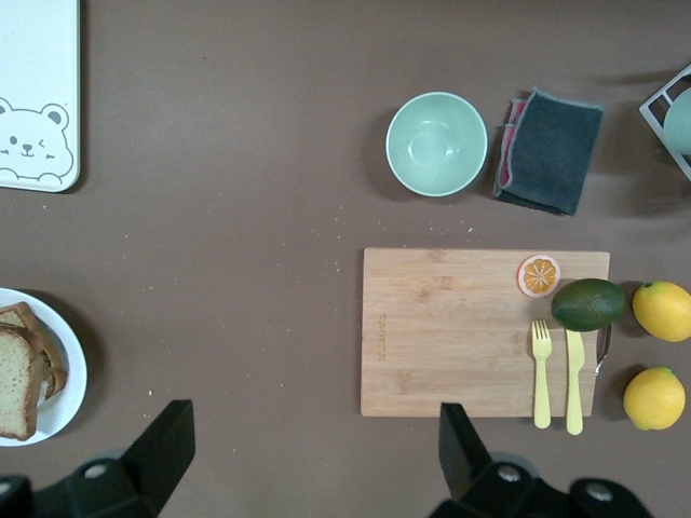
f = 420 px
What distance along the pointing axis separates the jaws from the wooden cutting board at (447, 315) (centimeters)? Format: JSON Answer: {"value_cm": 39.3}
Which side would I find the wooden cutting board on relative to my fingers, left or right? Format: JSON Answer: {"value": "right"}
